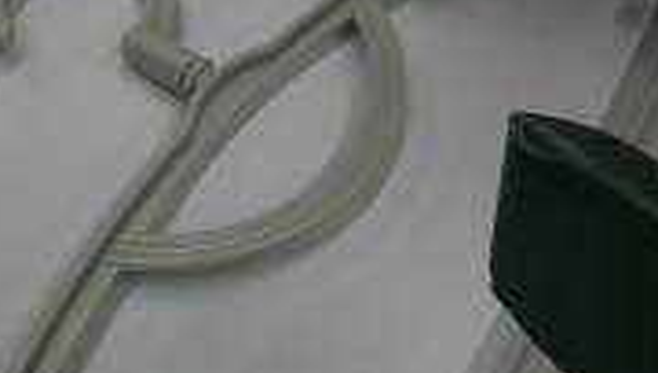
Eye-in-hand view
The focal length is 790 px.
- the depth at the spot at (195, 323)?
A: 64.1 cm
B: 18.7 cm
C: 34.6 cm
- B
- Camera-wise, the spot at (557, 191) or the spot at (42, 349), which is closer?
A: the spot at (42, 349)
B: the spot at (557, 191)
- B
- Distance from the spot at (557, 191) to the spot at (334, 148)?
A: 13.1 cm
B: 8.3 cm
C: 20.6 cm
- A
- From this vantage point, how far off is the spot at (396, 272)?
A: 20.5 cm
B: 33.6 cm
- A
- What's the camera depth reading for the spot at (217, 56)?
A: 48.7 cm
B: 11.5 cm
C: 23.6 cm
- C
